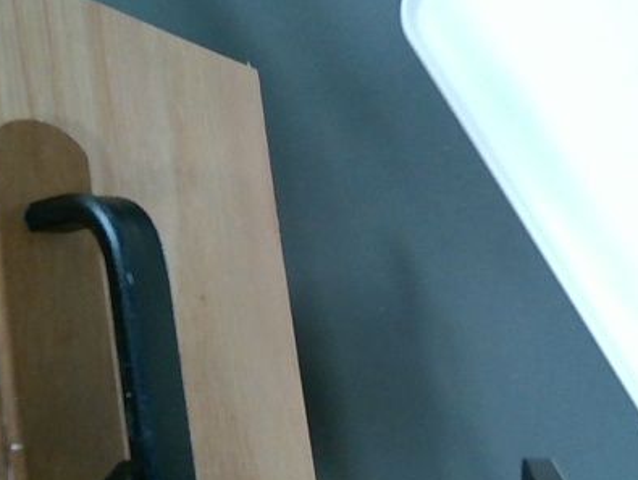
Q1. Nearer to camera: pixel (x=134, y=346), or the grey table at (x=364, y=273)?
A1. pixel (x=134, y=346)

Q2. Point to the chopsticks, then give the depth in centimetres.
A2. I don't see any chopsticks in this image.

